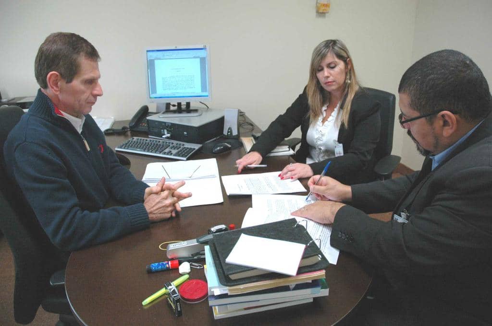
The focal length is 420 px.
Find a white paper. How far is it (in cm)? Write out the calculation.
Location: (283, 212)
Endpoints: (252, 199), (339, 251)
Size in the image = sqrt((339 - 252)^2 + (251 - 199)^2) = 101 px
Real size ≈ 30.2 cm
Depth = focal length * real size / size in the image = 420 * 30.2 / 101 = 125.6 cm
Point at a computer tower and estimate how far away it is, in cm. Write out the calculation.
Location: (187, 126)
Endpoints: (149, 128), (223, 125)
Size in the image = sqrt((223 - 149)^2 + (128 - 125)^2) = 74 px
Real size ≈ 34.2 cm
Depth = focal length * real size / size in the image = 420 * 34.2 / 74 = 194.1 cm
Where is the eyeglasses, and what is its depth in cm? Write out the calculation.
Location: (416, 117)
Endpoints: (398, 120), (453, 112)
Size in the image = sqrt((453 - 398)^2 + (120 - 112)^2) = 56 px
Real size ≈ 14.8 cm
Depth = focal length * real size / size in the image = 420 * 14.8 / 56 = 111.0 cm
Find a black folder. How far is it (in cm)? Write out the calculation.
Location: (267, 232)
Endpoints: (212, 257), (314, 243)
Size in the image = sqrt((314 - 212)^2 + (257 - 243)^2) = 103 px
Real size ≈ 23.5 cm
Depth = focal length * real size / size in the image = 420 * 23.5 / 103 = 95.8 cm
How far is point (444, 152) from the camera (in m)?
1.103
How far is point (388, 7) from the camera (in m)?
2.680
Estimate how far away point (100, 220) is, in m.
1.147
